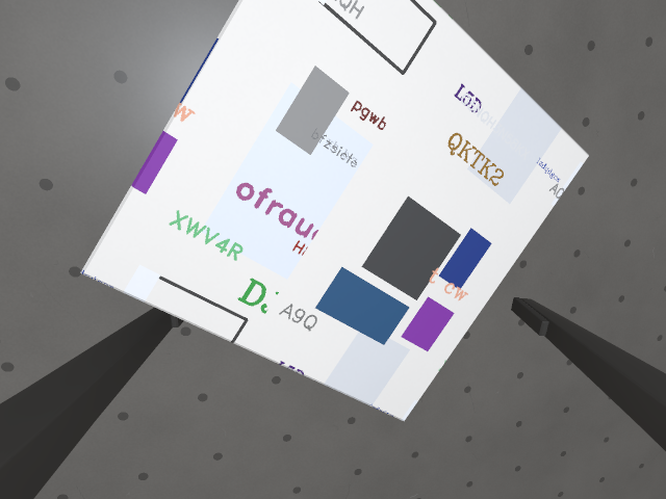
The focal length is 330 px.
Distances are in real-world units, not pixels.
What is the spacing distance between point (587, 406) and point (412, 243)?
17.5cm

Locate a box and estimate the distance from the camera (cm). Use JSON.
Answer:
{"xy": [339, 192], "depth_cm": 7.6}

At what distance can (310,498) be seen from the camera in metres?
0.152

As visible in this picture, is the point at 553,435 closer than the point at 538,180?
No

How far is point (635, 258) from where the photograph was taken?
0.531ft

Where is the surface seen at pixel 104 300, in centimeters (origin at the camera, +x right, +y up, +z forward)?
(-8.0, -1.8, 11.4)

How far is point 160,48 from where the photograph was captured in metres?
0.102

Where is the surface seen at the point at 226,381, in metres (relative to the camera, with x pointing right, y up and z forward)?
(-0.043, -0.053, 0.130)

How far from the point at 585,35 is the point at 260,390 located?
0.637 feet

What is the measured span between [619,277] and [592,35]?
0.365 feet

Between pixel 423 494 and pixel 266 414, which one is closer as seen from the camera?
pixel 266 414

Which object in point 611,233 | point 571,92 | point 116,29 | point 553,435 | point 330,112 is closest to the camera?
point 330,112

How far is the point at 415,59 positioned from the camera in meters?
0.073

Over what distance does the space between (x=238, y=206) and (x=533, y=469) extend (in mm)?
214

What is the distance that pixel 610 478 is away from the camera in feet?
0.643

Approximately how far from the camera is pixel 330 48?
6.9cm

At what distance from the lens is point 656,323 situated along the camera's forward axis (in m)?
0.175

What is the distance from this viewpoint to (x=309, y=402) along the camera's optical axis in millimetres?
141
